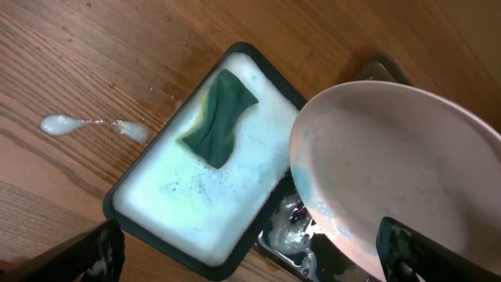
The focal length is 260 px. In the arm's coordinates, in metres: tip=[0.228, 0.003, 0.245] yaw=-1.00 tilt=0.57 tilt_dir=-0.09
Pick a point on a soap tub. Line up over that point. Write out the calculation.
Soap tub: pixel (109, 207)
Where the gripper would land: (179, 163)
Error right in the image ~ -0.081 m
Error up in the image ~ -0.052 m
Image right, in the arm's axes = (cos(yaw), sin(yaw)) = (cos(-1.00), sin(-1.00)) = (0.540, -0.841)
Image up, in the arm's axes = (-sin(yaw), cos(yaw)) = (0.841, 0.540)
Move = error right * image right + error up * image up = -0.081 * (0.540, -0.841) + (-0.052) * (0.841, 0.540) = (-0.087, 0.040) m
New position = tip + move = (0.228, 0.003) + (-0.087, 0.040) = (0.141, 0.043) m
Distance to move = sqrt((-0.087)**2 + 0.040**2) = 0.096 m
Lined up before moving (within 0.02 m)? 0.096 >= 0.02, so no
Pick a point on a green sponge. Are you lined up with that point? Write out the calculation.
Green sponge: pixel (221, 117)
Where the gripper would land: (179, 163)
Error right in the image ~ 0.054 m
Error up in the image ~ 0.060 m
Image right, in the arm's axes = (cos(yaw), sin(yaw)) = (cos(-1.00), sin(-1.00)) = (0.540, -0.841)
Image up, in the arm's axes = (-sin(yaw), cos(yaw)) = (0.841, 0.540)
Move = error right * image right + error up * image up = 0.054 * (0.540, -0.841) + 0.060 * (0.841, 0.540) = (0.080, -0.013) m
New position = tip + move = (0.228, 0.003) + (0.080, -0.013) = (0.308, -0.010) m
Distance to move = sqrt(0.080**2 + (-0.013)**2) = 0.081 m
Lined up (within 0.02 m)? 0.081 >= 0.02, so no
